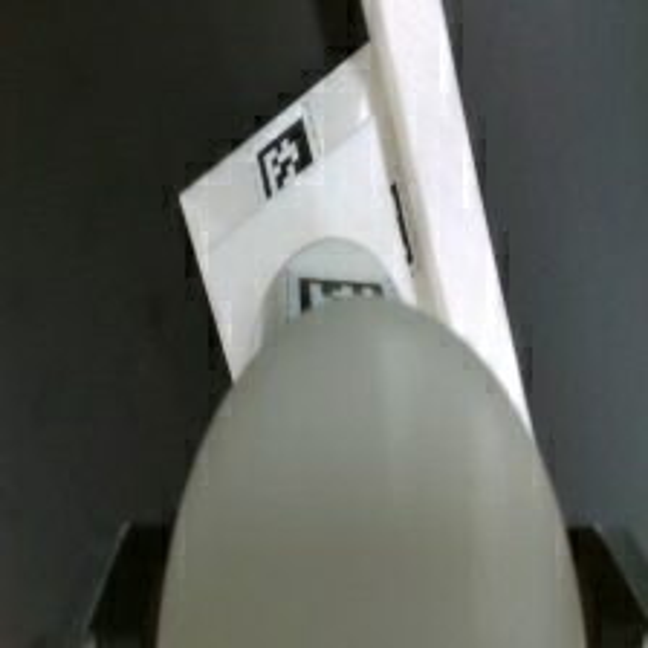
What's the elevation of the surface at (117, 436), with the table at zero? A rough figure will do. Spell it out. zero inches
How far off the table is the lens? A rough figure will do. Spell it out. eight inches
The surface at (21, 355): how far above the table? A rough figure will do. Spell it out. zero inches
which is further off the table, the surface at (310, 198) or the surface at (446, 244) the surface at (310, 198)
